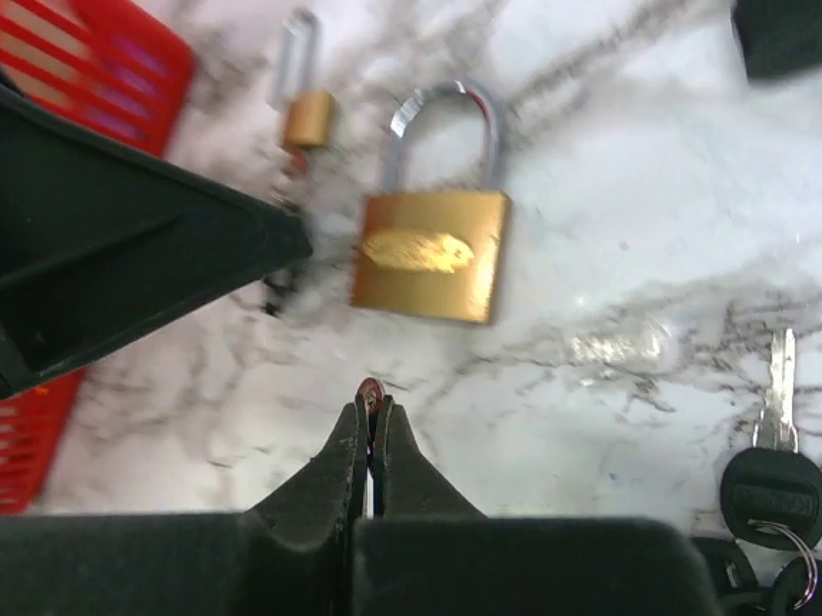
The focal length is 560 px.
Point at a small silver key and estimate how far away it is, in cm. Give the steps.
Location: (774, 429)
Opposite edges: (776, 333), (776, 449)
Apparent size = 449 - 333 = 116 px
Physical size ≈ 3.4 cm
Distance from the camera = focal length * physical size / apparent size = 560 * 3.4 / 116 = 16.4 cm
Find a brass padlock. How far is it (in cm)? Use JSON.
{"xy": [428, 260], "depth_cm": 22.4}
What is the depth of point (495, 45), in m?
0.235
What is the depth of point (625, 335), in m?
0.194
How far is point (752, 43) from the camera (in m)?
0.156
